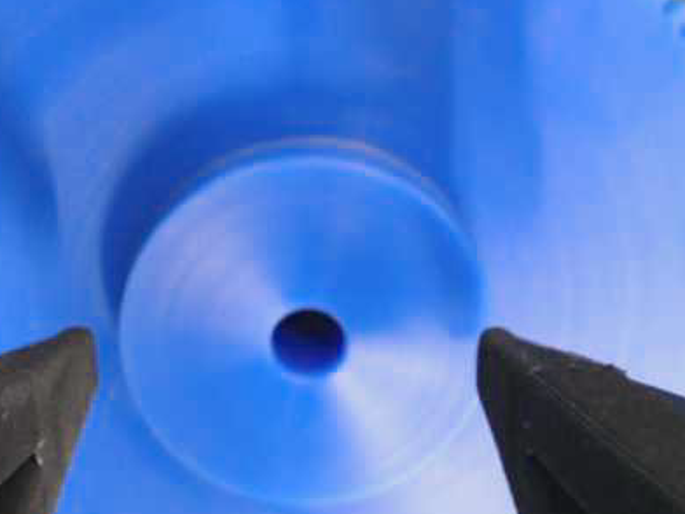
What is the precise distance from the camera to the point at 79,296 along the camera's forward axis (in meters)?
0.194

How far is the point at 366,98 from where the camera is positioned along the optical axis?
0.185 metres

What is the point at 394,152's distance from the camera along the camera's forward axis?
0.188m

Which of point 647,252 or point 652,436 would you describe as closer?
point 652,436

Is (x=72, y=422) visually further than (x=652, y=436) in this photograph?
Yes

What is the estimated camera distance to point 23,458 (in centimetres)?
13.7

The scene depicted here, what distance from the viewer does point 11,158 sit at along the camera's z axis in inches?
7.35

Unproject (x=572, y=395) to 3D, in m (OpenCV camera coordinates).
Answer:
(0.026, 0.016, 0.125)

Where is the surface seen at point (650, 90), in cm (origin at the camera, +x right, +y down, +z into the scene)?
(5.1, -2.7, 18.6)

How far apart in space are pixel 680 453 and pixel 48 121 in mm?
121

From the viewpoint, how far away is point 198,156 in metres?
0.187

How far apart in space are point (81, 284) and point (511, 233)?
0.075m

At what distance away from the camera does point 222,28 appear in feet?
0.595

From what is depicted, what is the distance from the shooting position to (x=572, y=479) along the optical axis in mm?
123

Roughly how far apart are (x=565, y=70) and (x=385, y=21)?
0.031 m
